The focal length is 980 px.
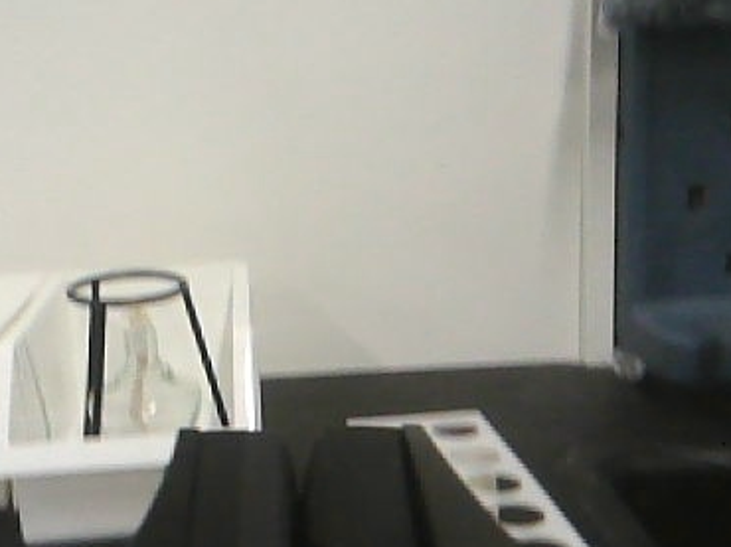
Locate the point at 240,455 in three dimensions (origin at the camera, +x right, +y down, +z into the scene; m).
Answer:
(-0.014, 0.020, 0.107)

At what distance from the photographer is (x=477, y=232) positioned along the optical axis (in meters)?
0.85

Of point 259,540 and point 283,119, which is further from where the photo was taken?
point 283,119

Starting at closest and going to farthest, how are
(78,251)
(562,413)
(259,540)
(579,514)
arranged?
(259,540)
(579,514)
(562,413)
(78,251)

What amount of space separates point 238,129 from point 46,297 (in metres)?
0.22

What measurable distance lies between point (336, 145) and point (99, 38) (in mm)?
213

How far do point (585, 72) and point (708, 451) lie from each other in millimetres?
323

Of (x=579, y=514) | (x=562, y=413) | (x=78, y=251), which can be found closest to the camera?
(x=579, y=514)

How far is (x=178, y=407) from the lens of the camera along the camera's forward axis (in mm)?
662

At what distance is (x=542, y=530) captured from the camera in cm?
38.6

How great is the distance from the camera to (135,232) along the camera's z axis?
816 mm

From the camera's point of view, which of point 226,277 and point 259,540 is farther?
point 226,277

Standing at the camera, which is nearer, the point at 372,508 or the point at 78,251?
the point at 372,508

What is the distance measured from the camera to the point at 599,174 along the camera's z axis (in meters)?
0.84

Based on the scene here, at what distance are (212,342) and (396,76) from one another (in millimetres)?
268

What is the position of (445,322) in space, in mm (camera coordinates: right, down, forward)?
(70, 44, 867)

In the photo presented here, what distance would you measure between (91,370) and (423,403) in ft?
0.94

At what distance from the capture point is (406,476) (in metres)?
0.11

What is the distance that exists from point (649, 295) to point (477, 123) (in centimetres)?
20.5

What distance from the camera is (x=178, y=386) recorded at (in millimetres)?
670

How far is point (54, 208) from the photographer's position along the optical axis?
80.4cm

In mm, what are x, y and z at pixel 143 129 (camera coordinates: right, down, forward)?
(-184, -119, 798)

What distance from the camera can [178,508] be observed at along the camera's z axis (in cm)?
9.8
